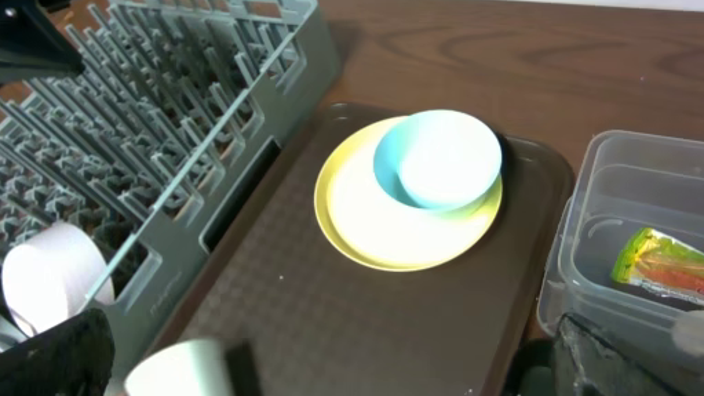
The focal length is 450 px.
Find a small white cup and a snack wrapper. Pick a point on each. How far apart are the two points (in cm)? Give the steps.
Small white cup: pixel (53, 265), depth ~ 39.6 cm
Snack wrapper: pixel (663, 265), depth ~ 33.5 cm
Offset in the image plane ~ 49.9 cm
Depth offset = 39.6 - 33.5 = 6.1 cm
Total distance = sqrt(offset in the image plane**2 + depth offset**2) = sqrt(49.9**2 + 6.1**2) = 50.3 cm
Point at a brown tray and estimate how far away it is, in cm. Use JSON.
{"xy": [378, 349], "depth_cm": 38.2}
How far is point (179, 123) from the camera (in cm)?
62.4
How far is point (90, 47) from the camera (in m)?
0.663
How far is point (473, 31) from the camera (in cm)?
57.8
